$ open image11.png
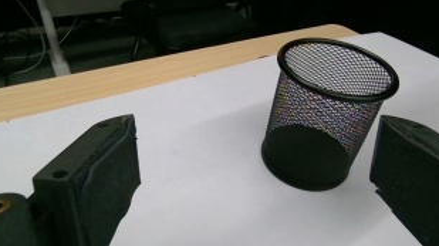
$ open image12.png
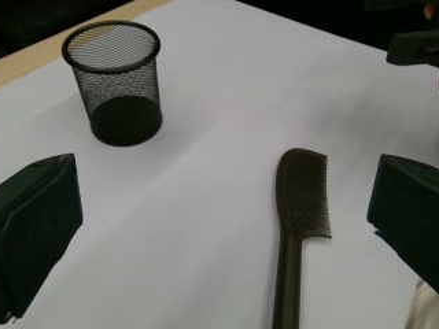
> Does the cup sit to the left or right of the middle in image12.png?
Left.
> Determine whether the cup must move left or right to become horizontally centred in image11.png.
Left.
